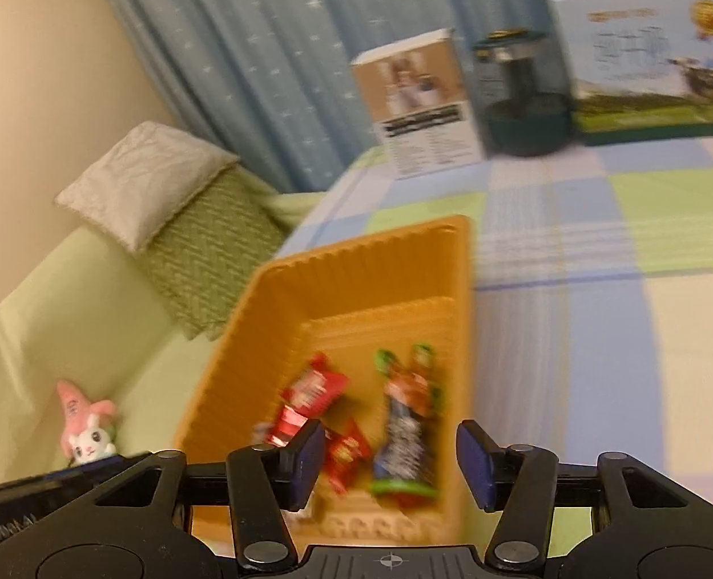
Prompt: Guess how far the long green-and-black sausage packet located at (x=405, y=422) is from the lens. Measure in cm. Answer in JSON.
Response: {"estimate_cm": 26.0}

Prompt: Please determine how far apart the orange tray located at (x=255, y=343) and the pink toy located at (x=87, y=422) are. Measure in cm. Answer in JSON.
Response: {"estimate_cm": 95.6}

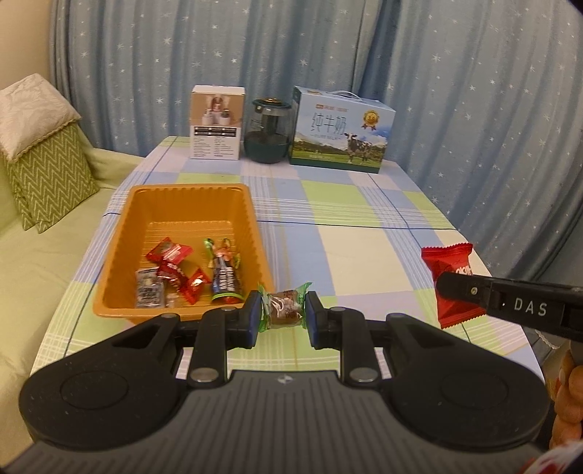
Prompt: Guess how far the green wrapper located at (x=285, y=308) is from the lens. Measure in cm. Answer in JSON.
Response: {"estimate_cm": 14.4}

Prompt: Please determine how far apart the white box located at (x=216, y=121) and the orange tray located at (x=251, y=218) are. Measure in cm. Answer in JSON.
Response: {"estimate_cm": 36.3}

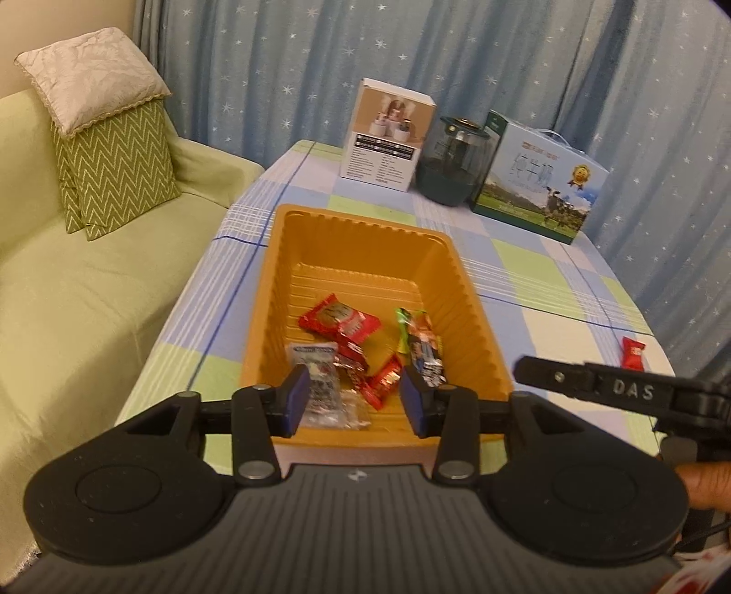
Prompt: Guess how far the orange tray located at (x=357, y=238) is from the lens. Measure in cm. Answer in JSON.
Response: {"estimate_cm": 40.0}

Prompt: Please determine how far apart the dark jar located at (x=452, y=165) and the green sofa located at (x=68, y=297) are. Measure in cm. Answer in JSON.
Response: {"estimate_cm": 93.4}

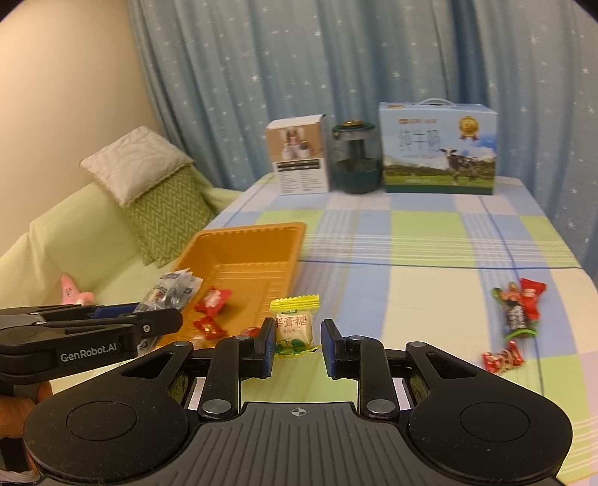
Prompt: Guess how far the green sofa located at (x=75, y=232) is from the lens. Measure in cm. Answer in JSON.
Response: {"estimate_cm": 99.4}

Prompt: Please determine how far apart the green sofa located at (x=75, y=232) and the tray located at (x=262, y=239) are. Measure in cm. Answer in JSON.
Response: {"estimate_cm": 109.6}

